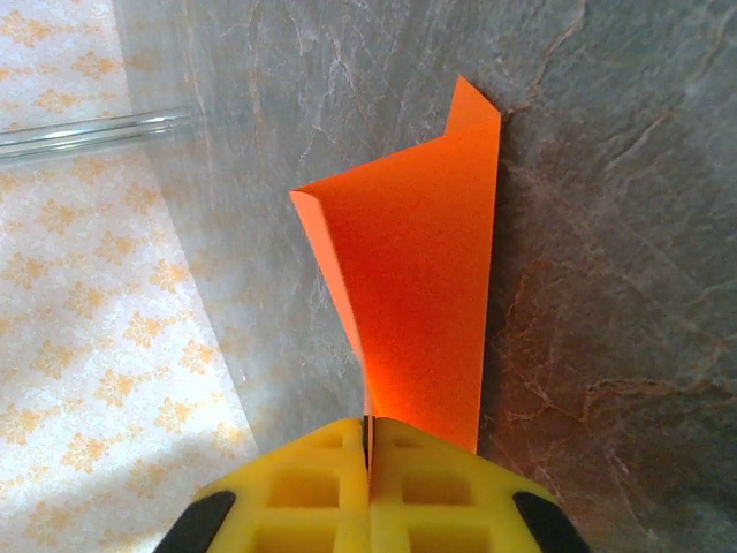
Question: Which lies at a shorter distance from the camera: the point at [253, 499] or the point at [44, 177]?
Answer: point at [253, 499]

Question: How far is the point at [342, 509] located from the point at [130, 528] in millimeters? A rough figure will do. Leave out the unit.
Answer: 749

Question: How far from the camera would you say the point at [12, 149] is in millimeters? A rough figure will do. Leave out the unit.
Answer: 671

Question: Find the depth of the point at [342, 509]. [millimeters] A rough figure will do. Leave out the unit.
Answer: 60

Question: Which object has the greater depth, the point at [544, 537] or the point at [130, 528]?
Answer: point at [130, 528]

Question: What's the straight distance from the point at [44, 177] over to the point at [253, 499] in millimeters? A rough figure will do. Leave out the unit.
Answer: 831

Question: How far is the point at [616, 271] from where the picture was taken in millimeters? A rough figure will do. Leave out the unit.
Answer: 74

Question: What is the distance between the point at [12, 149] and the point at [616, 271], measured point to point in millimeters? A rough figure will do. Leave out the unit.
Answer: 855

